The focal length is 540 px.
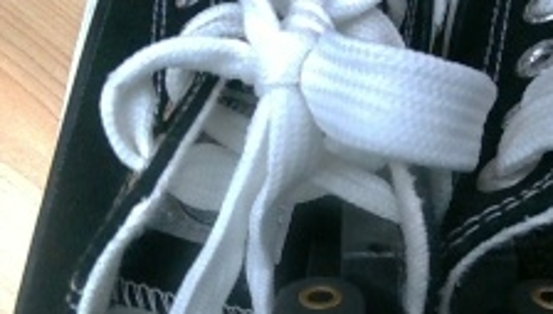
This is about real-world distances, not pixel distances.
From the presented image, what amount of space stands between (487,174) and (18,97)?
0.495 feet

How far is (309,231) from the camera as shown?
9.3cm

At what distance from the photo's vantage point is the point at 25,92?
18.2 cm

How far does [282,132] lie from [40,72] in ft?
0.41

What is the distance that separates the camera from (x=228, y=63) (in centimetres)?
9.2

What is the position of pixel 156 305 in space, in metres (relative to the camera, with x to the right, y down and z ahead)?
(-0.022, 0.028, 0.104)

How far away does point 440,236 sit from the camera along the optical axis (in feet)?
0.28

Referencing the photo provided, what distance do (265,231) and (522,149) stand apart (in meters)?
0.04

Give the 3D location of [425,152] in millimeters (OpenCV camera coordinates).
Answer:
(24, -1, 83)

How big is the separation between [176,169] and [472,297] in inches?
2.15

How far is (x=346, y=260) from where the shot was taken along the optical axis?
0.274ft

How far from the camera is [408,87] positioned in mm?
82

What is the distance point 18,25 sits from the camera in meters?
0.19

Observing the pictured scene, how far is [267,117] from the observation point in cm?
8.7

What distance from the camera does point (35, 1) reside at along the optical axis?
192mm

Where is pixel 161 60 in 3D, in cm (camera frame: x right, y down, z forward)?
(-1.9, -1.6, 9.5)
